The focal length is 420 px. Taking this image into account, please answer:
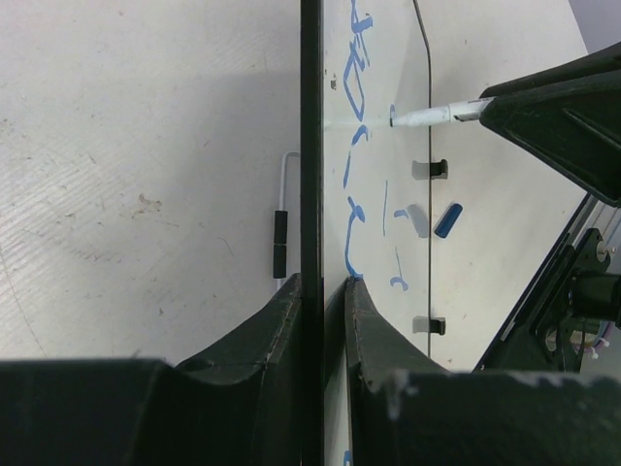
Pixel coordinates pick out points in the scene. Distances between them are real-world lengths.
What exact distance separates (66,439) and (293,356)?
71mm

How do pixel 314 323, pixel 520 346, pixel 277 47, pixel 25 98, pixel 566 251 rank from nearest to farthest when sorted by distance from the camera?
1. pixel 314 323
2. pixel 25 98
3. pixel 277 47
4. pixel 520 346
5. pixel 566 251

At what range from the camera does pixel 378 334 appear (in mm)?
90

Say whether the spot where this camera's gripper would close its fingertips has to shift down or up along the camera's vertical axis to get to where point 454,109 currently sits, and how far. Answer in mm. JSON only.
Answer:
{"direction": "up", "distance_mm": 81}

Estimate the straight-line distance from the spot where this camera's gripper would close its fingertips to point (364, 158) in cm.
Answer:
5.4

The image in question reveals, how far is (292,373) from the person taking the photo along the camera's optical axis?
0.098 metres

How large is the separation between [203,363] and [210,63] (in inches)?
11.08

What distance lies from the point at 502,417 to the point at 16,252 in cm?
29.6

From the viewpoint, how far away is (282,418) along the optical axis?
85mm

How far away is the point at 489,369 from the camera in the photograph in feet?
1.531

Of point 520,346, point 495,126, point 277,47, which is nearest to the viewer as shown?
point 495,126

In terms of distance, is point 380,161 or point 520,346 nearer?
point 380,161

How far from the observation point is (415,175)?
0.314 m

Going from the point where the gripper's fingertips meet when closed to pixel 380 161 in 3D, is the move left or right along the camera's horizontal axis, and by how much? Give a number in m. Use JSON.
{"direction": "right", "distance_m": 0.028}

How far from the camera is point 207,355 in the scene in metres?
0.082

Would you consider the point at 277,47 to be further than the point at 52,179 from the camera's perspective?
Yes

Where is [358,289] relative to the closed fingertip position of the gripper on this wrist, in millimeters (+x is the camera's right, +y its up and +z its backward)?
(9, 2, 24)

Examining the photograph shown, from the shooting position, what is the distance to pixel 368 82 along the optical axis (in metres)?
0.175

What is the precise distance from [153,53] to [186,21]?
35mm

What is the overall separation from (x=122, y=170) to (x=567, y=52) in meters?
0.555

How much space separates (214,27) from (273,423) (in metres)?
0.306

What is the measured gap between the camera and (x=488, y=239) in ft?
1.504

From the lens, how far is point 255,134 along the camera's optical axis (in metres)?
0.328

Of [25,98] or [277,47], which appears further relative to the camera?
[277,47]

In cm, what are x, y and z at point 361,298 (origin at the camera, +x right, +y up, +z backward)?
(1.4, -1.8, -11.7)

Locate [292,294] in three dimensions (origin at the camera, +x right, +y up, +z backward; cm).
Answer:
(-0.5, -1.8, -12.2)

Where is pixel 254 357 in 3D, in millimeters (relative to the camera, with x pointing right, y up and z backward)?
(-10, -24, -80)
